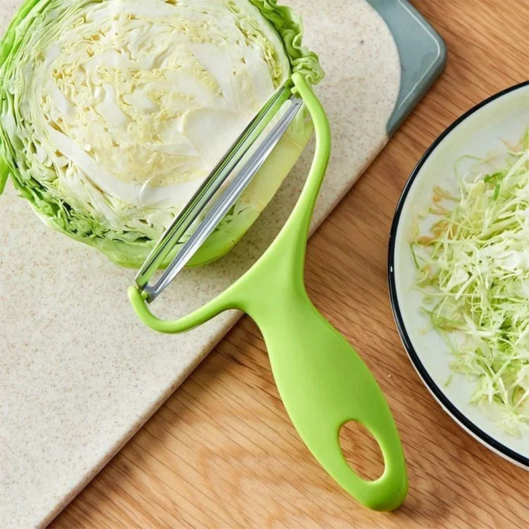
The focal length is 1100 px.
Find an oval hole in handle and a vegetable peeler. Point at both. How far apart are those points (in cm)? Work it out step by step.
Oval hole in handle: pixel (361, 450), depth: about 53.8 cm
Vegetable peeler: pixel (287, 307), depth: about 50.8 cm
Offset across the image: about 8.0 cm
Depth offset = 53.8 - 50.8 = 3.0 cm
Straight-line distance = sqrt(offset across the image^2 + depth offset^2) = sqrt(8.0^2 + 3.0^2) = 8.5 cm
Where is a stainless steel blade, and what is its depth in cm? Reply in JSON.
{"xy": [212, 184], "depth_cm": 50.6}
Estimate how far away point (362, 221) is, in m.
0.56
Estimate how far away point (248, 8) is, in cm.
53.0
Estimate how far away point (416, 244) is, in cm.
54.1
